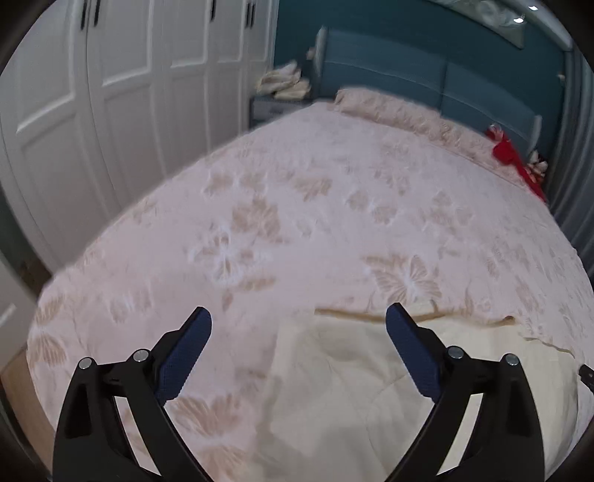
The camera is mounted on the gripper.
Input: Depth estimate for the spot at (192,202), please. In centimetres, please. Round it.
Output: 40 centimetres
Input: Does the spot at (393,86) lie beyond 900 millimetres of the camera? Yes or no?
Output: yes
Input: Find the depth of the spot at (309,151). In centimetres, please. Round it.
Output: 64 centimetres
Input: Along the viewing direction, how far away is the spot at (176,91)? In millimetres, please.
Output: 872 millimetres
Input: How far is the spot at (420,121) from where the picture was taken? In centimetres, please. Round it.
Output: 106 centimetres
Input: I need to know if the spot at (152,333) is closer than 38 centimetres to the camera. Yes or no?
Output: yes
